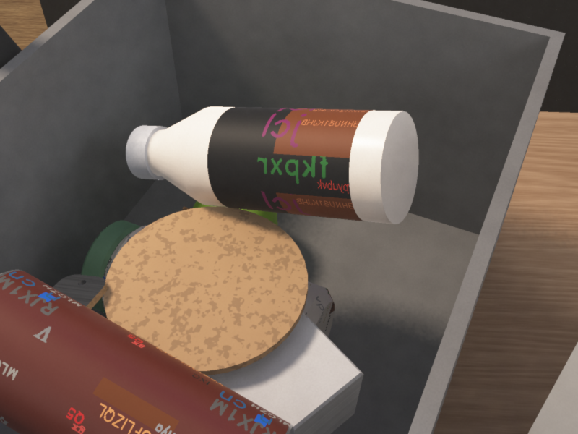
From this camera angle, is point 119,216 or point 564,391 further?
point 119,216

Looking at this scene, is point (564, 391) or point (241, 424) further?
point (241, 424)

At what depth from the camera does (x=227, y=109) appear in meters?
0.369

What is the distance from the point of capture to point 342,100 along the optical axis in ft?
1.575

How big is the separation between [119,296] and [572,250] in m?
0.327

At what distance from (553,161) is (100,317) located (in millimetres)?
410

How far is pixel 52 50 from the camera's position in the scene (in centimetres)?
39.4

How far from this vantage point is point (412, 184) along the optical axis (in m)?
0.356

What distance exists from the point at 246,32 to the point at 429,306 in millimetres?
217

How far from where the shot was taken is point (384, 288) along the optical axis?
48.3cm

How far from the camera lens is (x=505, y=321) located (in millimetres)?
468

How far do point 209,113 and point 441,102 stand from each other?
0.158 metres

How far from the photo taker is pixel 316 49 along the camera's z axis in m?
0.460

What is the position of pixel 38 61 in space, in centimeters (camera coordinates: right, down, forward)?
(-13.4, -8.3, 38.6)

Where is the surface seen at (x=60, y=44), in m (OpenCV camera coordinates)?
(-0.127, -0.095, 0.398)

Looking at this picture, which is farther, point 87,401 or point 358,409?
point 358,409

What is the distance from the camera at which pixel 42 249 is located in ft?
1.451

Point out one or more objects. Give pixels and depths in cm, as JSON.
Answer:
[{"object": "coaster", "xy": [209, 287], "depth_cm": 34.4}]
